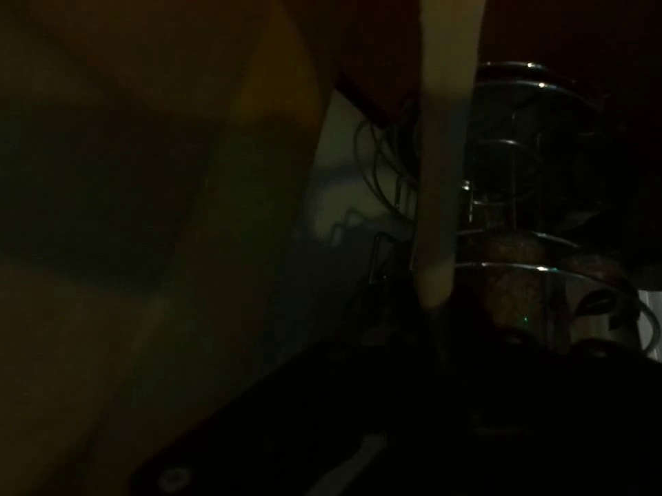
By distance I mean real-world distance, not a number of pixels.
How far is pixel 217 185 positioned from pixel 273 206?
0.025m

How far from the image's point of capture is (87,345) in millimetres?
136

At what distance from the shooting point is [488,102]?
0.334 meters

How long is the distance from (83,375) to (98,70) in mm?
89

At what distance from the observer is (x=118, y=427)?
137 mm

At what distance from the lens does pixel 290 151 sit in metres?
0.201

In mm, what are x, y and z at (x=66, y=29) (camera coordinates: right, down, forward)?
(-76, -63, 149)

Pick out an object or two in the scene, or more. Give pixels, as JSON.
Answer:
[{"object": "pale wooden spoon", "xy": [444, 171]}]

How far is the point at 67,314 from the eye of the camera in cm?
13.5

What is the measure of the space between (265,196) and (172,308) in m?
0.056

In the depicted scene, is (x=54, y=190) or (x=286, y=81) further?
(x=286, y=81)

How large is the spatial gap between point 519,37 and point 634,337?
18.6 cm

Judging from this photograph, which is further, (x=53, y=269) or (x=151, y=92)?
(x=151, y=92)

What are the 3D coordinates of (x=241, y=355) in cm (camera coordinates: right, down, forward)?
(-3.0, 3.6, 17.0)

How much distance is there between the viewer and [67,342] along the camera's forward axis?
13.3cm

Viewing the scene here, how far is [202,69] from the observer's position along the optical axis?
7.03 inches

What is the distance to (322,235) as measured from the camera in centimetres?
37.0

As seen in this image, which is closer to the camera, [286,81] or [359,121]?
[286,81]
